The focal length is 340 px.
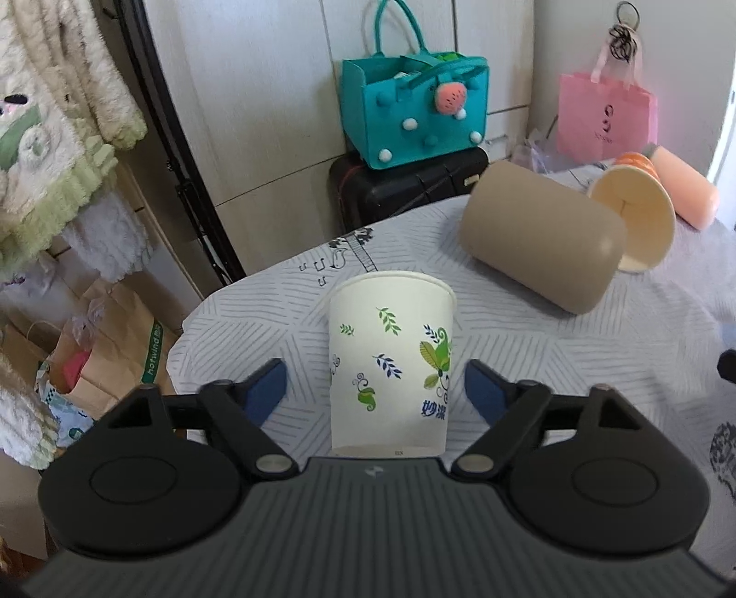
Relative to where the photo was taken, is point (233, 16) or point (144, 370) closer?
point (233, 16)

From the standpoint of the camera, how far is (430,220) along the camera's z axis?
0.292 meters

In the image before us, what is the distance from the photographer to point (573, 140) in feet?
2.702

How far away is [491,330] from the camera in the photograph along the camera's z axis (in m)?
0.212

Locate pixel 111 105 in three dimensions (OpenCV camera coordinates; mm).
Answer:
(-462, -318, 411)

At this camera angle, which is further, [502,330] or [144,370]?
[144,370]

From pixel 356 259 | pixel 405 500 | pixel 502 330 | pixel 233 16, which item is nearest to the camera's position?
pixel 405 500

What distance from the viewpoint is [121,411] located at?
0.230 ft

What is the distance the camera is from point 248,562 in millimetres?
35

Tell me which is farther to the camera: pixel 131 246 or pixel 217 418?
pixel 131 246

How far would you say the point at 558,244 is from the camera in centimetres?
18.2

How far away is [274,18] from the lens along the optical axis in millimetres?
513

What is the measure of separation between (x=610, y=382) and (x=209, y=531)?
0.736ft

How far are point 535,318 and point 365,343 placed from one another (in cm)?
13.2

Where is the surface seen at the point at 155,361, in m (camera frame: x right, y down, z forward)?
(-0.524, 0.186, 0.697)

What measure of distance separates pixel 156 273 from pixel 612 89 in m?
1.349

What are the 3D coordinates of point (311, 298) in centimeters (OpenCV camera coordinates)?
(-4.3, 1.0, 24.4)

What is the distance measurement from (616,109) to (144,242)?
124.3 centimetres

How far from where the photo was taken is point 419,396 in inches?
5.46

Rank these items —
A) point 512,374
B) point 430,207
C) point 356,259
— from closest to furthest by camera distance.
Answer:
point 512,374, point 356,259, point 430,207

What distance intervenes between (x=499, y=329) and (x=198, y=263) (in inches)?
41.20

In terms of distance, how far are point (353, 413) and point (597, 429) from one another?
0.098 m

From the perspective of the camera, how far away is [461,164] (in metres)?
0.723
